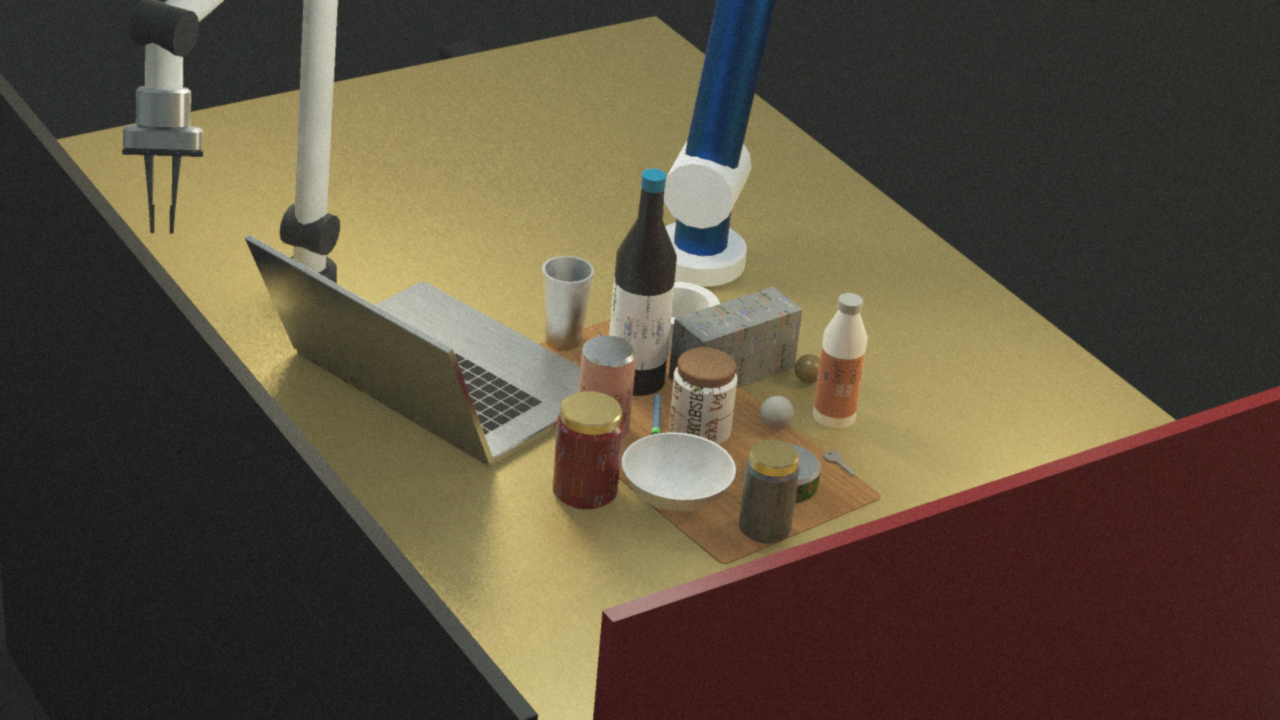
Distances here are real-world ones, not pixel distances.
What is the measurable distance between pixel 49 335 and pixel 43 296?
0.186 feet

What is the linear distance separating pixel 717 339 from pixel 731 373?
0.10 meters

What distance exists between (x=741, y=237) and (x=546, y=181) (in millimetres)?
327

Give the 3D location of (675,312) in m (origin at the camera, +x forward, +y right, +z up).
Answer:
(3.466, 0.047, 0.063)

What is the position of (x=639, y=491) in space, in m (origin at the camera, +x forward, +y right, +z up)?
(3.079, -0.001, -0.155)

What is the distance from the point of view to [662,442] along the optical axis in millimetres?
3169

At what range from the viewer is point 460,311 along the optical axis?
11.225ft

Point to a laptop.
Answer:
(419, 364)

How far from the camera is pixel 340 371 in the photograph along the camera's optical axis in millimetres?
3272

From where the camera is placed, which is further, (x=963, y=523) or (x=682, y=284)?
(x=682, y=284)

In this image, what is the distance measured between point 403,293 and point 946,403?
0.73m

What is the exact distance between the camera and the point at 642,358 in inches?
129.09

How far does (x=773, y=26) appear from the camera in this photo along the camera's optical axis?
630.4cm

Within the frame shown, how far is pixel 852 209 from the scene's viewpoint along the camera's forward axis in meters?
3.75

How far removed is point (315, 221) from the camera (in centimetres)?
338.9

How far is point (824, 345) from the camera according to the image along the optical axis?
324.0 centimetres

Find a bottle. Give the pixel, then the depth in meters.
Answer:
(841, 365), 3.235 meters

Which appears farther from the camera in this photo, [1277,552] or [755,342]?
[755,342]
